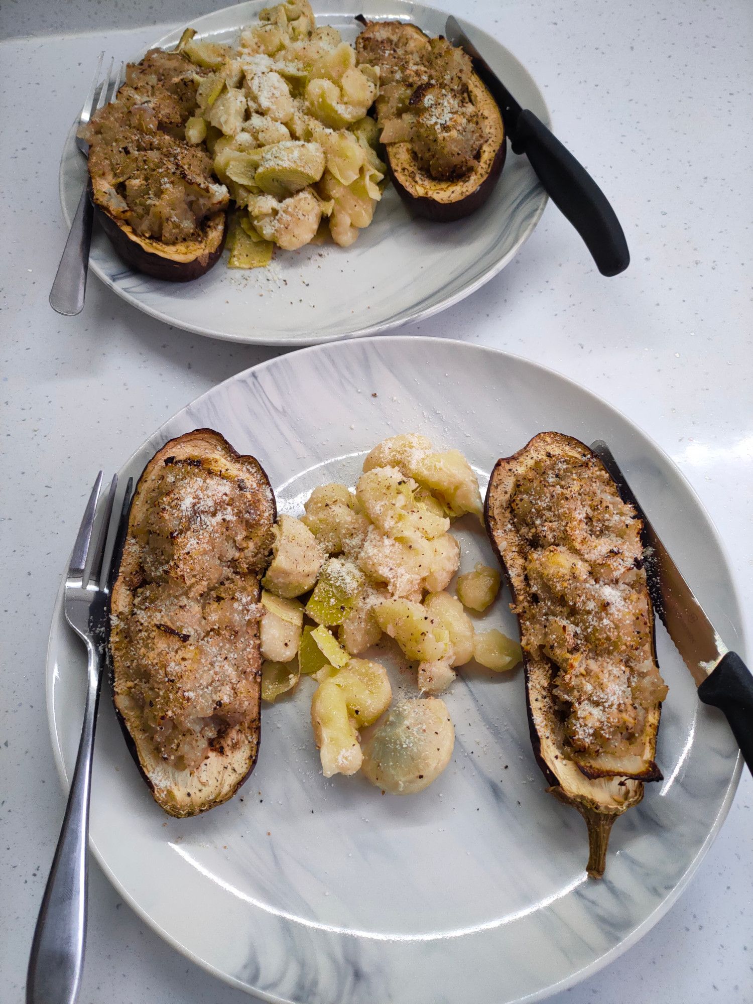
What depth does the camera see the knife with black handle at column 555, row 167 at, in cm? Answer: The z-distance from the camera to the knife with black handle at column 555, row 167 is 57.7 centimeters.
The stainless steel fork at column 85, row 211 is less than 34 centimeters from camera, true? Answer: no
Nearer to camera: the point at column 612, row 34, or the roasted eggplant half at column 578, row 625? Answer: Of the roasted eggplant half at column 578, row 625 and the point at column 612, row 34, the one nearer the lens is the roasted eggplant half at column 578, row 625.
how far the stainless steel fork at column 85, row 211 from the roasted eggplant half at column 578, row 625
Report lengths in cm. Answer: The vector from the stainless steel fork at column 85, row 211 to the roasted eggplant half at column 578, row 625 has a length of 34.3 centimeters.
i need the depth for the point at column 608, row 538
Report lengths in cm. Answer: The point at column 608, row 538 has a depth from the camera of 47.9 centimeters.
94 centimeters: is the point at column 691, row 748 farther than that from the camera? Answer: no
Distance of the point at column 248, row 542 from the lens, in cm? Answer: From where the picture was taken, the point at column 248, row 542 is about 49.0 centimeters away.
